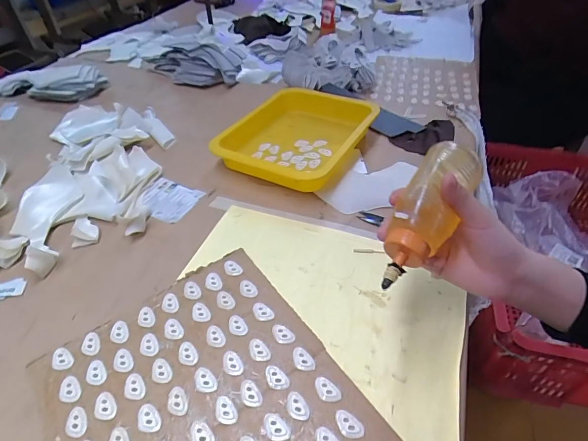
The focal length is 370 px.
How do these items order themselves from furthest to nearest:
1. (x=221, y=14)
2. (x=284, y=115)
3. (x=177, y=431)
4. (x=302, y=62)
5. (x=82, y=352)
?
(x=221, y=14) > (x=302, y=62) > (x=284, y=115) > (x=82, y=352) > (x=177, y=431)

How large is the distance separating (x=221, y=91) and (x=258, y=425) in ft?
2.10

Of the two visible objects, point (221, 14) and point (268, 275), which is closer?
point (268, 275)

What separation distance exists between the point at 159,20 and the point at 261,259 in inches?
37.88

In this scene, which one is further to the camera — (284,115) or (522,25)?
(522,25)

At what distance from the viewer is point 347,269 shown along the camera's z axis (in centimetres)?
43.2

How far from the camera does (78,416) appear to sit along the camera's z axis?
0.32 meters

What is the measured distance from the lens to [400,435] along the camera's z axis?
0.31 meters

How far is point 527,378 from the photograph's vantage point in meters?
0.66

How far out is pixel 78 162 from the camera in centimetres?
55.0

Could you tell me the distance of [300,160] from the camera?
0.58 m

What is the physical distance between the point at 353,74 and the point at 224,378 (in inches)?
27.45

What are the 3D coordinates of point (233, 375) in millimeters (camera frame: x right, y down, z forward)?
(-56, 144, 342)

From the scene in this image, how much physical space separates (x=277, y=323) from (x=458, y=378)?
17.8 centimetres

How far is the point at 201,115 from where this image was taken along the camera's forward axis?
0.71 m

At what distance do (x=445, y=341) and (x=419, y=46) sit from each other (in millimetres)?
927

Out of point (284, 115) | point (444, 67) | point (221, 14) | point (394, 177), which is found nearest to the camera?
point (394, 177)

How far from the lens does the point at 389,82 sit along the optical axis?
868 millimetres

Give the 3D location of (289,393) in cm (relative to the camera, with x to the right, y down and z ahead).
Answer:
(-0.4, 15.5, 32.9)

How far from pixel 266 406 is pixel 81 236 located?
309 mm

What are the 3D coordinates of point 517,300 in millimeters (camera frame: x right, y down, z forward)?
(198, 71, 327)

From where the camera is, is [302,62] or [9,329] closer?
[9,329]

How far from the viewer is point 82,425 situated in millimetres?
314
